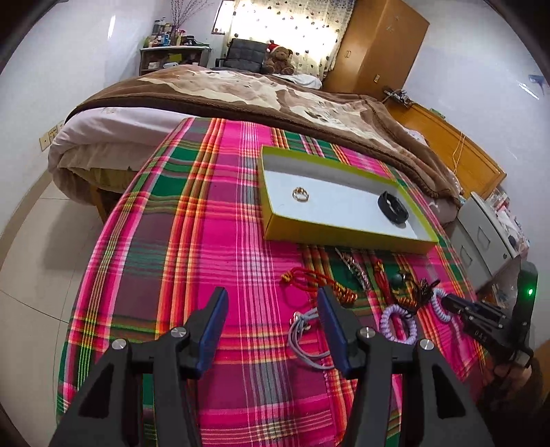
Point (171,121) is how far from the camera? 0.426 meters
What distance is point (319,84) from the camera at? 1.907 meters
Depth reading at point (107,153)? 0.412 meters
